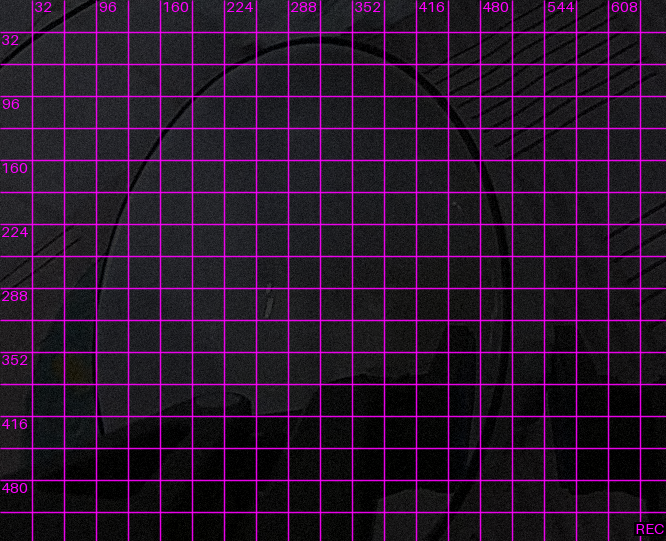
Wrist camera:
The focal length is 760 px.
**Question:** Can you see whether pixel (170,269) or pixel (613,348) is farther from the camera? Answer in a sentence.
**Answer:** Pixel (613,348) is more distant.

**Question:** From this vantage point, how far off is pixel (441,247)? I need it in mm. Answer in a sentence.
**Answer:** That's 160 mm.

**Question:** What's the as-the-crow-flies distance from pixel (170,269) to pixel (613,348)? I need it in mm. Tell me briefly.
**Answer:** Just about 184 mm.

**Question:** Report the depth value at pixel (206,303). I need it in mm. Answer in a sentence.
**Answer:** It's about 182 mm away.

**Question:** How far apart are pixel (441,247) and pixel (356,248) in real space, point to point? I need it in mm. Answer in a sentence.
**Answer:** They're about 22 mm apart.

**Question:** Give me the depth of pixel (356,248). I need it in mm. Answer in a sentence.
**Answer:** Its depth is about 173 mm.

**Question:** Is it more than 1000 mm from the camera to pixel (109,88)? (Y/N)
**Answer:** N

